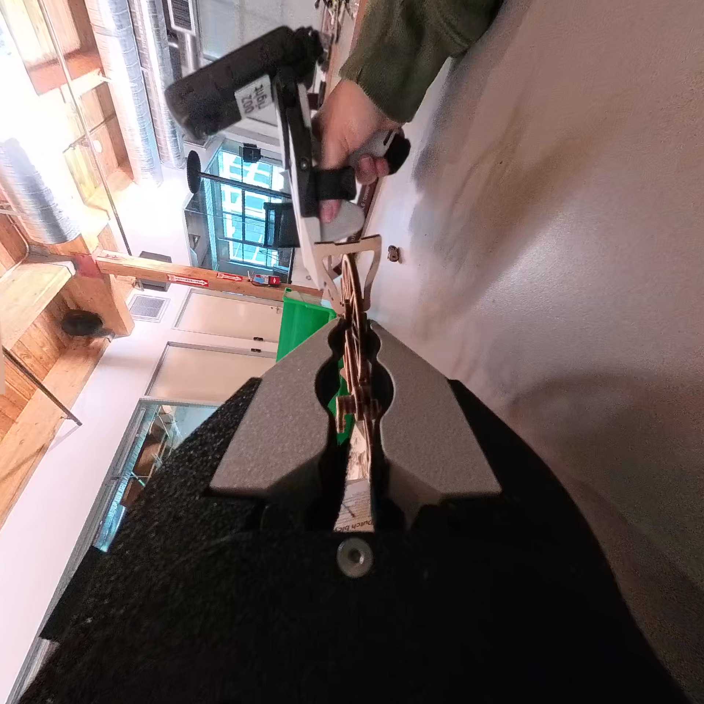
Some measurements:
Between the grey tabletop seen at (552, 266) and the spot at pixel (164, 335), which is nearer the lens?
The grey tabletop seen at (552, 266) is closer to the camera.
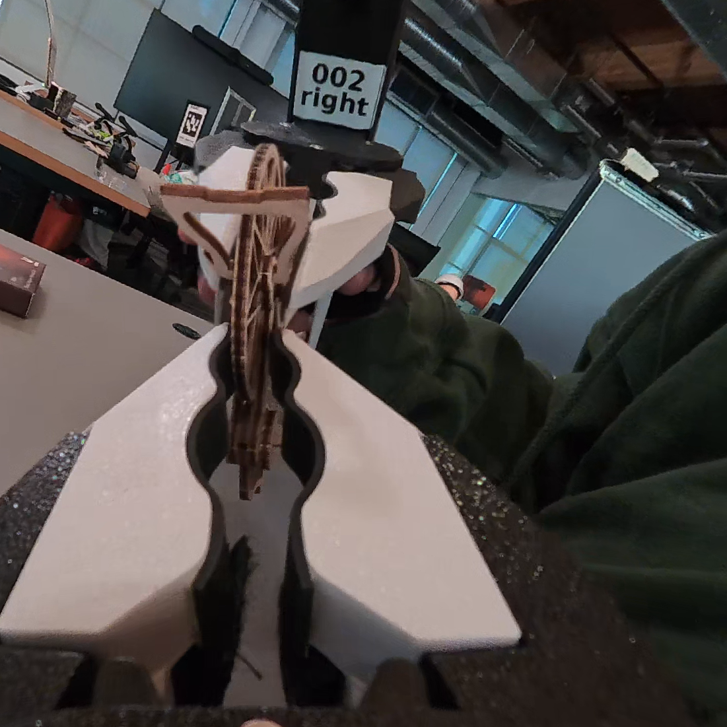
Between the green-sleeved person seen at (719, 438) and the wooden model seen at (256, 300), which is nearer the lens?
The wooden model is closer to the camera.
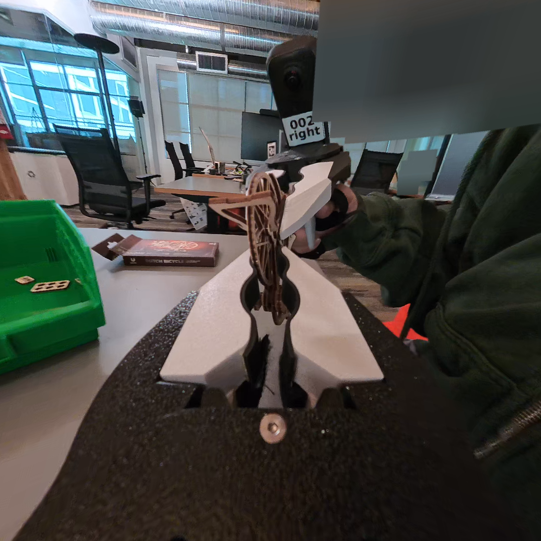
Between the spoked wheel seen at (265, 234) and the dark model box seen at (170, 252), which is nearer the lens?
The spoked wheel is closer to the camera.
